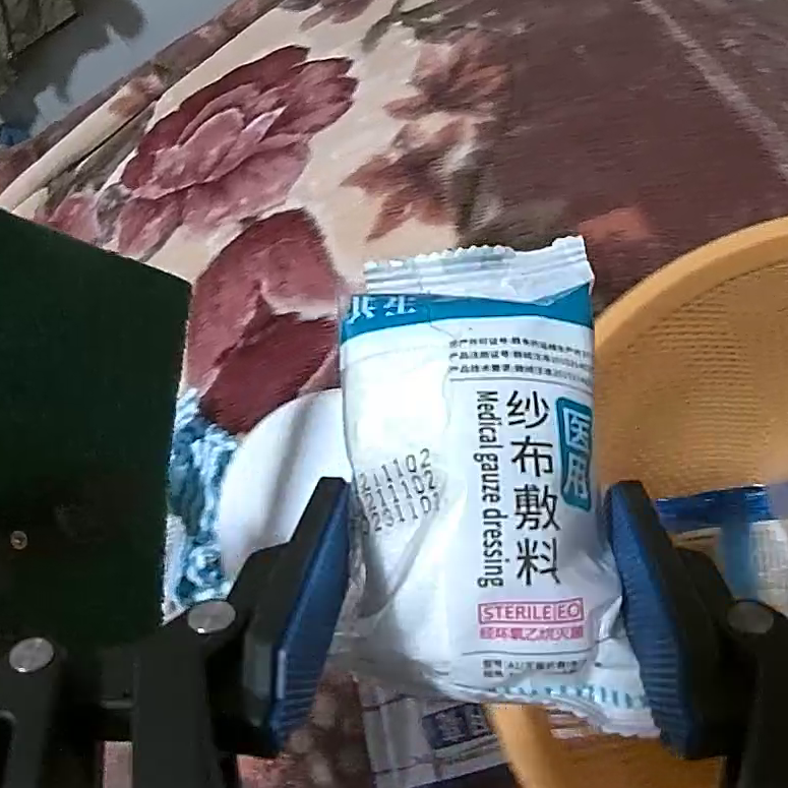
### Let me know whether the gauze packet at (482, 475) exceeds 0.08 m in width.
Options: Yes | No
No

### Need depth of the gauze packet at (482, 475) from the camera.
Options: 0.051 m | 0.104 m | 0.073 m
0.104 m

